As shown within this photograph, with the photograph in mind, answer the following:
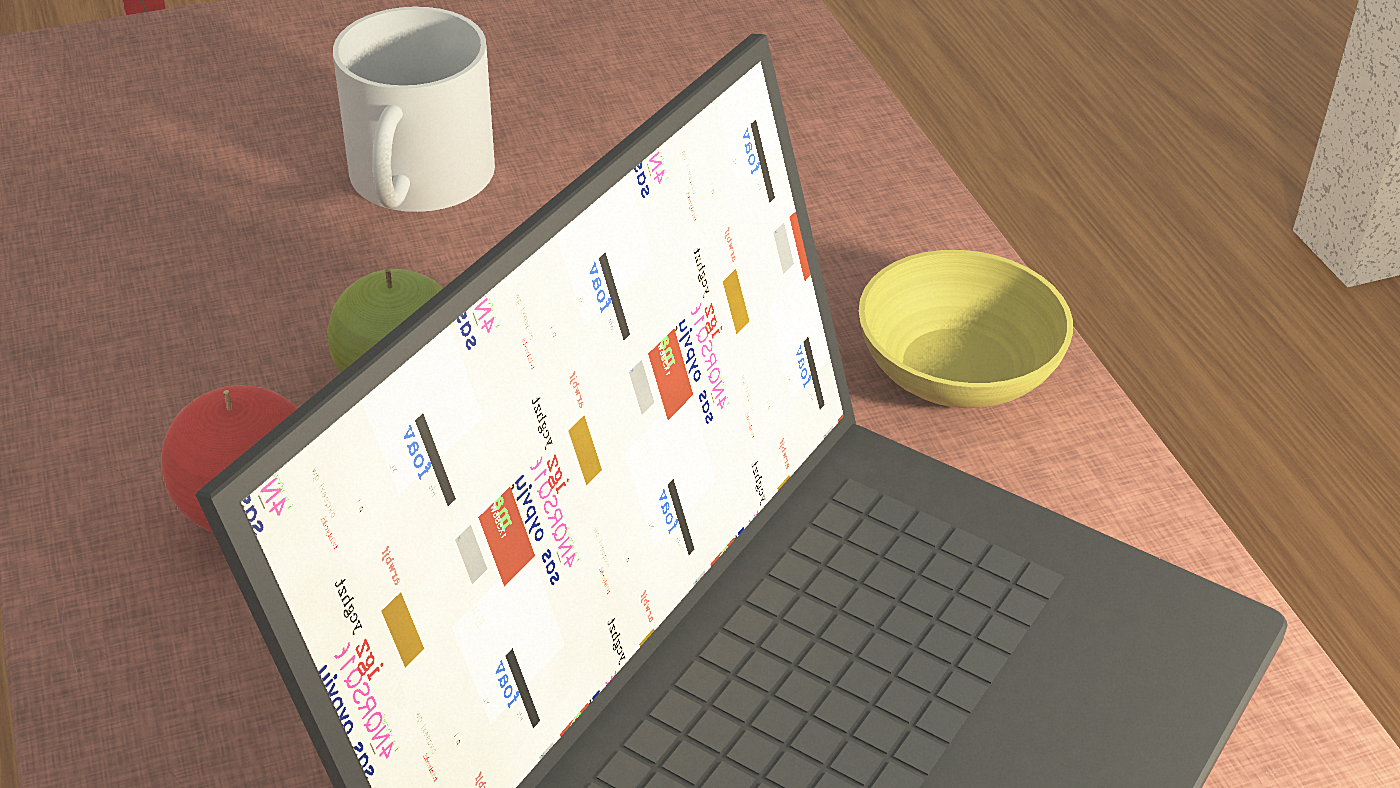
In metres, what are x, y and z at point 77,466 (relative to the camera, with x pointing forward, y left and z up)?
(0.903, 0.300, -0.035)

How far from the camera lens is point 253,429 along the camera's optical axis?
0.834 meters

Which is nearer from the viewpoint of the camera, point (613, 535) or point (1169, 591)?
point (613, 535)

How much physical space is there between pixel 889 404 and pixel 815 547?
4.71 inches

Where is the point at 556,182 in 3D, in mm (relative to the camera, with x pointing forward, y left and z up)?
(1080, 83, 122)

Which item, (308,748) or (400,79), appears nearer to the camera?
(308,748)

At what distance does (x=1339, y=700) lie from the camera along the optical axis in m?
0.809

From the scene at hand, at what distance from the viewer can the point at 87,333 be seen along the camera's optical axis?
975 mm

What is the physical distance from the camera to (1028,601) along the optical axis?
0.831 metres

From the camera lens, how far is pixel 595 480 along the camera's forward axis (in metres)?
0.757

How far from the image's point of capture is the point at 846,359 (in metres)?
0.969

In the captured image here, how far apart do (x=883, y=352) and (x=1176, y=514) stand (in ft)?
0.523

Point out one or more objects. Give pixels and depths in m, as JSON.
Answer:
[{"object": "bowl", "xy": [964, 327], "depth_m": 0.983}]

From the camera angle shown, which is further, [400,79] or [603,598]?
[400,79]

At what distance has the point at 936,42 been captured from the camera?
2702 mm

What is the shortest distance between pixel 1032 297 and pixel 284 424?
18.36 inches

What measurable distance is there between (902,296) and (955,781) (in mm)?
300

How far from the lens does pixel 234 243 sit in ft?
3.389
